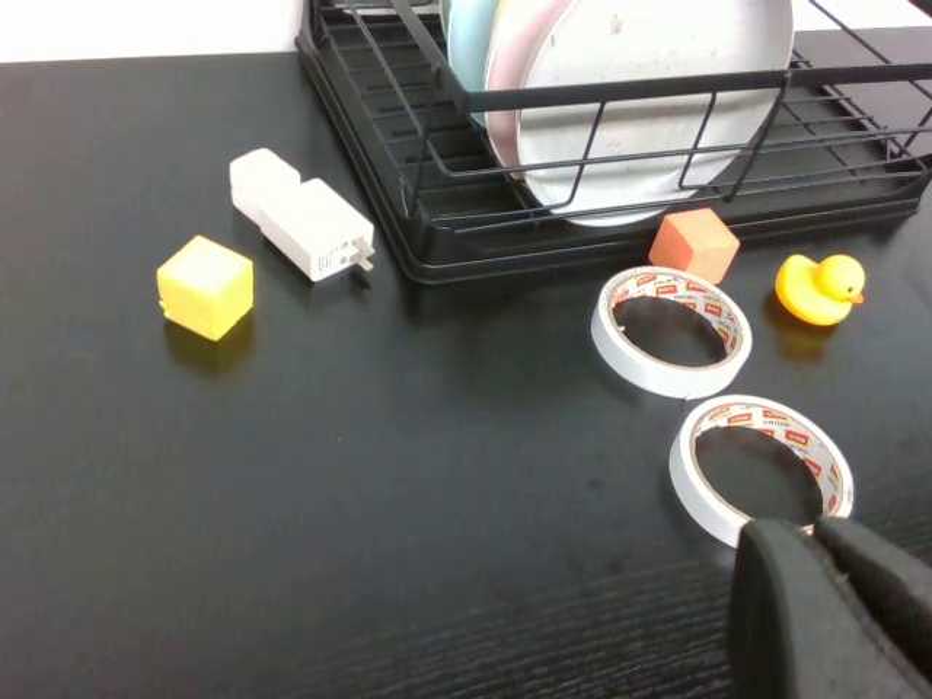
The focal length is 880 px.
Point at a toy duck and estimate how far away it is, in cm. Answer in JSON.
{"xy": [817, 291], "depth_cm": 57.3}
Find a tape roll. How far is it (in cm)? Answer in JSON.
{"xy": [661, 377], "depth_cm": 51.2}
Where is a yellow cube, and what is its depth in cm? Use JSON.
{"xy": [206, 283], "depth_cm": 47.6}
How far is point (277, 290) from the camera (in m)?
0.529
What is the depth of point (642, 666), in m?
0.397
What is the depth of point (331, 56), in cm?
67.7
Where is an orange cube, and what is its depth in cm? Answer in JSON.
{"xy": [693, 241], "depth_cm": 57.0}
